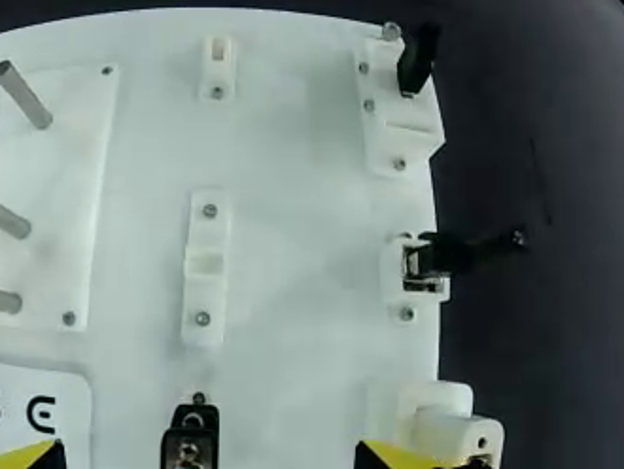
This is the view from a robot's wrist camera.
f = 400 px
the camera and the spot at (x=87, y=112) less than 11 centimeters apart? Reply YES or NO.
Answer: NO
need distance the spot at (x=123, y=343) to the spot at (x=290, y=418)
In cm, please. Digits only.
Answer: 6.8
State how much farther from the camera the spot at (x=517, y=112) is than the spot at (x=305, y=405). In cm, please. Digits only.
Answer: 7.6
